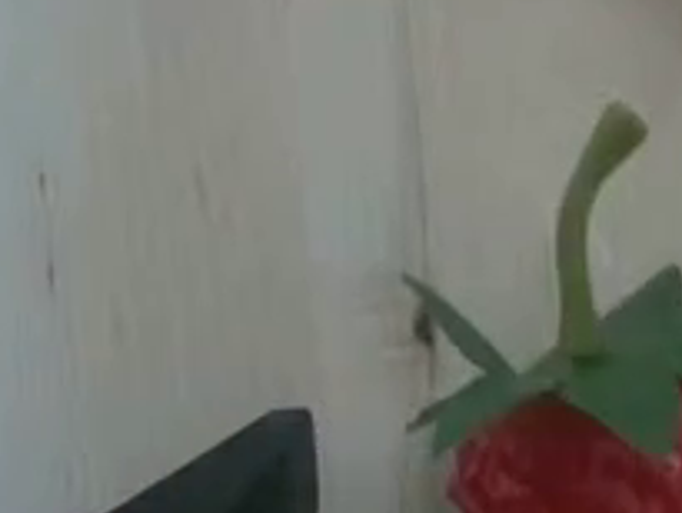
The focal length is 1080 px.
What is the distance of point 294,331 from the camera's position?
130 millimetres

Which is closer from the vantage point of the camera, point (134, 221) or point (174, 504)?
point (174, 504)

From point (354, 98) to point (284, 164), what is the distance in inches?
0.48

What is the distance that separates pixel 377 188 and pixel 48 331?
44 millimetres

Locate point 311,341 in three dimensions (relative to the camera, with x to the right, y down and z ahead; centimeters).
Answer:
(-0.3, 1.0, 12.9)

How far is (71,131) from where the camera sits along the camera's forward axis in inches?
5.87

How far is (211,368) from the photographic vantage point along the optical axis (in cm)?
13.2

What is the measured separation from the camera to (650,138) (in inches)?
4.92

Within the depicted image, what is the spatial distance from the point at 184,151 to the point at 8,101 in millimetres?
28

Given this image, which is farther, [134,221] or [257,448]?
[134,221]

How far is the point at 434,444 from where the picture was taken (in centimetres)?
11.9

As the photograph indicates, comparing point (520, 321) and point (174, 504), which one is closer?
point (174, 504)

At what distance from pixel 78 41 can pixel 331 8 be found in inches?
1.41

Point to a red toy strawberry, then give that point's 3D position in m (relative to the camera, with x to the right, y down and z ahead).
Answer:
(637, 501), at (0.025, 0.020, 0.088)

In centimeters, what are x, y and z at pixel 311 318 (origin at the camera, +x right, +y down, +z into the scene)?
(-0.3, 0.7, 13.0)

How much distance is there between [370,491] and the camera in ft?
0.397

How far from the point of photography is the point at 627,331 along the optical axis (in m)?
0.100

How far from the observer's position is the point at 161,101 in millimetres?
147
